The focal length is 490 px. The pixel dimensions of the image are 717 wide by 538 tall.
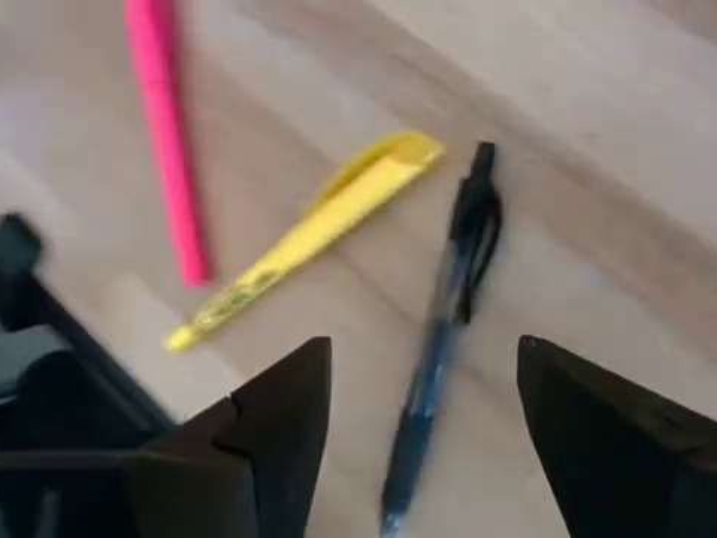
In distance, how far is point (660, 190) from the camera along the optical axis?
4.66 inches

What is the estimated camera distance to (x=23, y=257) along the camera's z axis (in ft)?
0.744

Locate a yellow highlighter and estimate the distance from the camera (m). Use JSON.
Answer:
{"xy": [308, 239], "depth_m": 0.156}

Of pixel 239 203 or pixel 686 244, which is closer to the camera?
pixel 686 244

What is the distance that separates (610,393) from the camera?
7.5cm

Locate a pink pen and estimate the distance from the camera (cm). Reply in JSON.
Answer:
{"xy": [166, 135], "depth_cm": 17.6}

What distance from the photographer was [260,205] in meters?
0.171

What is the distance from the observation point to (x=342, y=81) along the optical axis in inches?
5.88

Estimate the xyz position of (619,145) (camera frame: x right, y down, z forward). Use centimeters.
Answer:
(6.6, -3.1, 12.1)

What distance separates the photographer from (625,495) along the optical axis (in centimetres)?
6.7

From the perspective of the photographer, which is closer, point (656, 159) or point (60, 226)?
point (656, 159)

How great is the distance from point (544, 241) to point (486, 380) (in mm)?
46

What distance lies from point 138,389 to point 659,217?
208mm

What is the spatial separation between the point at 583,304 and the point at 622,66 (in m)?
0.061

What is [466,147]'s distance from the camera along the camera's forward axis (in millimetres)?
137

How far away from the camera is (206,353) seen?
19.4cm

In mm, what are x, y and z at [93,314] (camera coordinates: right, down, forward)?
(-116, 20, 219)

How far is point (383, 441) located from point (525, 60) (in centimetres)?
12.6

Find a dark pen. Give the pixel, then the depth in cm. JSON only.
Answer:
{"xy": [447, 322], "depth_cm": 14.7}
